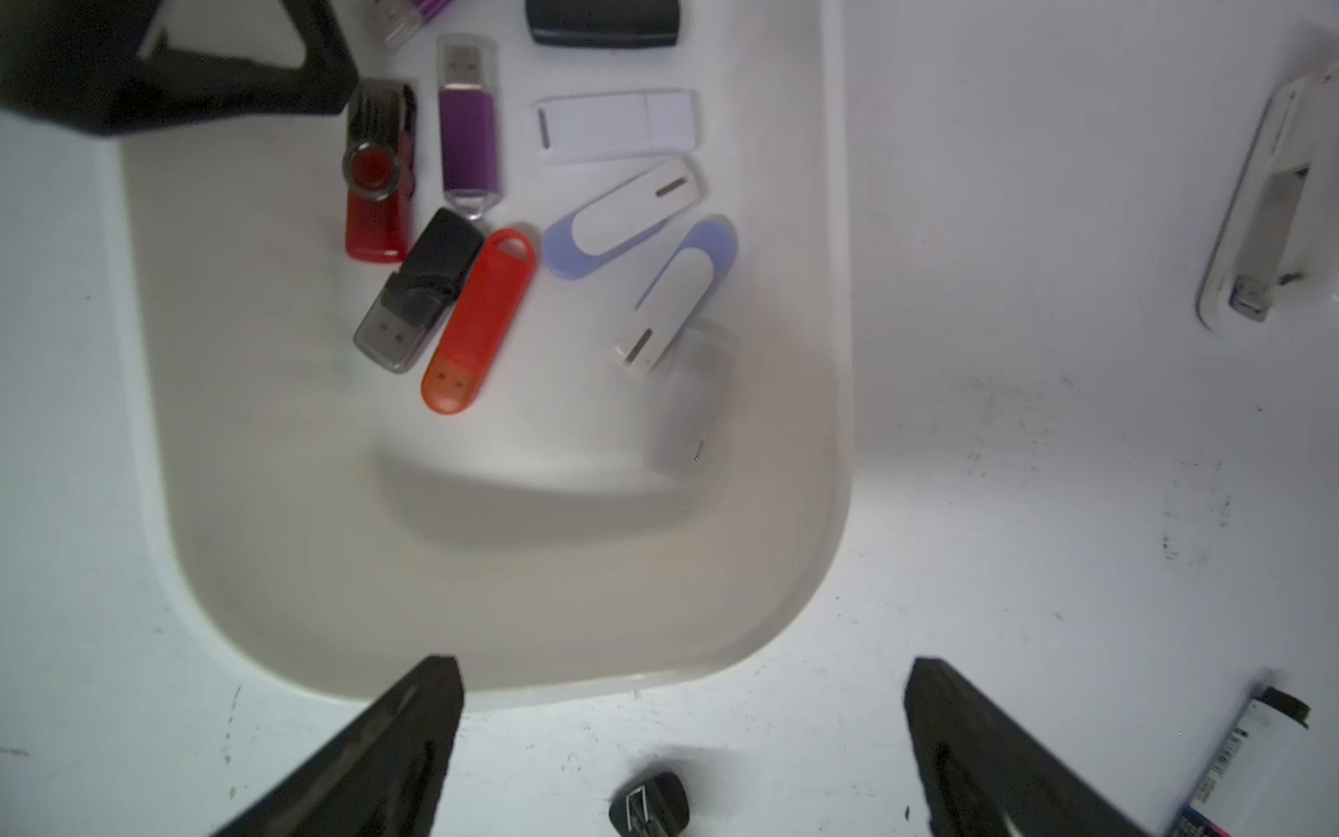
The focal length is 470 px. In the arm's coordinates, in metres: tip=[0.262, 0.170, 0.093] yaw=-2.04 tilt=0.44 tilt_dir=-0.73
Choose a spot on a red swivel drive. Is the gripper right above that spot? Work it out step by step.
Red swivel drive: pixel (504, 268)
Where the gripper would land: (643, 549)
Offset right in the image ≈ -0.049 m
Offset up in the image ≈ 0.096 m
Image right, in the arm's axes = (cos(yaw), sin(yaw)) = (cos(-2.04), sin(-2.04)) = (-0.452, -0.892)
Image up, in the arm's axes = (-sin(yaw), cos(yaw)) = (0.892, -0.452)
Move = offset right × image right + offset up × image up = -0.049 × (-0.452, -0.892) + 0.096 × (0.892, -0.452) = (0.108, 0.000) m
Goal = tip + move = (0.262, 0.170) + (0.108, 0.000) = (0.370, 0.170) m
Distance to move = √(0.108² + 0.000²) = 0.108 m
Lined up (within 0.02 m)? 0.108 ≥ 0.02, so no
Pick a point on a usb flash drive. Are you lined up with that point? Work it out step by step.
Usb flash drive: pixel (420, 291)
Where the gripper would land: (643, 549)
Offset right in the image ≈ -0.077 m
Offset up in the image ≈ 0.088 m
Image right, in the arm's axes = (cos(yaw), sin(yaw)) = (cos(-2.04), sin(-2.04)) = (-0.452, -0.892)
Image up, in the arm's axes = (-sin(yaw), cos(yaw)) = (0.892, -0.452)
Move = offset right × image right + offset up × image up = -0.077 × (-0.452, -0.892) + 0.088 × (0.892, -0.452) = (0.113, 0.029) m
Goal = tip + move = (0.262, 0.170) + (0.113, 0.029) = (0.375, 0.199) m
Distance to move = √(0.113² + 0.029²) = 0.117 m
Lined up (within 0.02 m)? 0.117 ≥ 0.02, so no
